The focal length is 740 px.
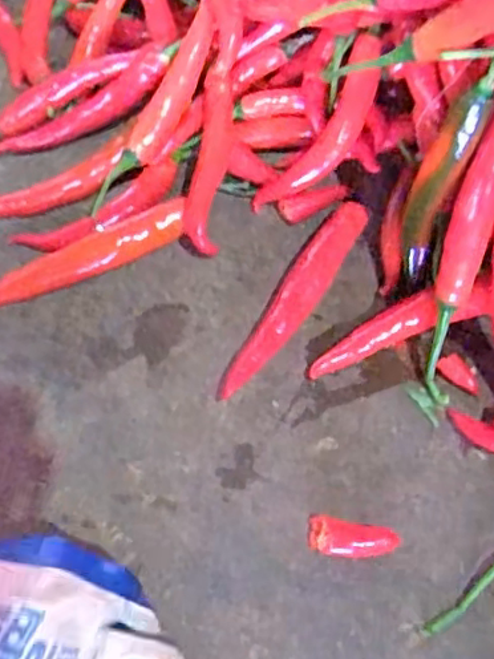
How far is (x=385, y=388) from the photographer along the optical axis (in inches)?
15.57

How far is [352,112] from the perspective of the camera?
443 millimetres

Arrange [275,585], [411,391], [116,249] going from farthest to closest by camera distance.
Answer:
[116,249] → [411,391] → [275,585]

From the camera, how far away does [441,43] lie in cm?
34.6

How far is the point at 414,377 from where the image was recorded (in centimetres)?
40.1

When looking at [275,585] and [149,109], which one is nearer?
[275,585]

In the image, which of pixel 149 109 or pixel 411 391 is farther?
pixel 149 109

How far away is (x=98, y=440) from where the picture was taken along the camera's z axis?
389 millimetres

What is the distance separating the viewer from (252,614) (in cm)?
33.8

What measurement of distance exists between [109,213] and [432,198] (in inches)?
7.43

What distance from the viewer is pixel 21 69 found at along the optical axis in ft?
1.691

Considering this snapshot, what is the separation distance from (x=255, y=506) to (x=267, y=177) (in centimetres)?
21.0

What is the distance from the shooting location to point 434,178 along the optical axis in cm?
37.9

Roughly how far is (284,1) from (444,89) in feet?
0.440

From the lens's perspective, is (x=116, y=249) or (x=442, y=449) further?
(x=116, y=249)

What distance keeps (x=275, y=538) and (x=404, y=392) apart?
4.14 inches

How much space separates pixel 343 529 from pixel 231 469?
66 mm

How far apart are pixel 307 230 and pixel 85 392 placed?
164mm

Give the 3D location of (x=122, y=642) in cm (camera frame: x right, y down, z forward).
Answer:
(-4.5, 11.5, 27.1)

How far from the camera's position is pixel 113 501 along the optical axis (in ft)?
1.222

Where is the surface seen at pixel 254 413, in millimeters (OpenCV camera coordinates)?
(4, 45, 390)

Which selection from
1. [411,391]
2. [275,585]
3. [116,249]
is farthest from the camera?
[116,249]

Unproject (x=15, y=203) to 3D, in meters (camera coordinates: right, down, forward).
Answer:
(-0.138, -0.075, 0.456)
